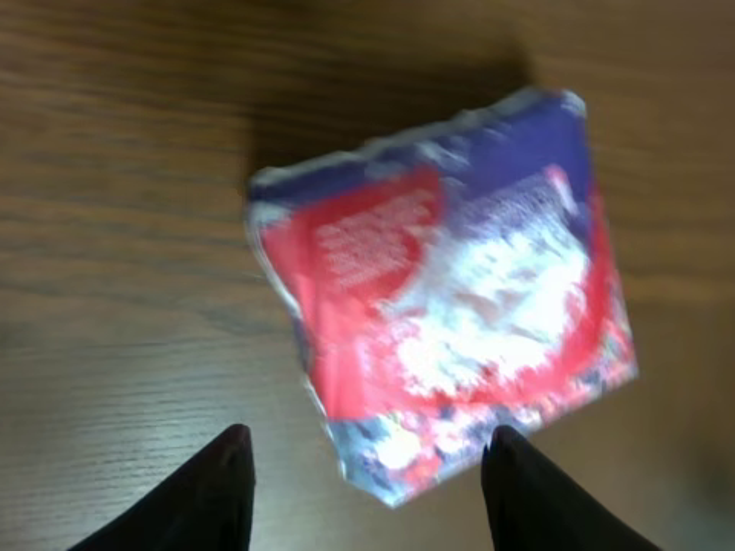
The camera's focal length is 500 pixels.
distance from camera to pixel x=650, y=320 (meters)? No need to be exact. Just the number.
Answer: 0.28
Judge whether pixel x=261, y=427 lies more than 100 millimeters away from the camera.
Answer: yes
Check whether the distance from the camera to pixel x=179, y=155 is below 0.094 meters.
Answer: no
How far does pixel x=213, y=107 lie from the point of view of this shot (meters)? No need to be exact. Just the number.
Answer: 0.19
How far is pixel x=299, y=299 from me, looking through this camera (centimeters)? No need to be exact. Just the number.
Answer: 16
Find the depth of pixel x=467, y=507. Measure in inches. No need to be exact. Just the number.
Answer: 10
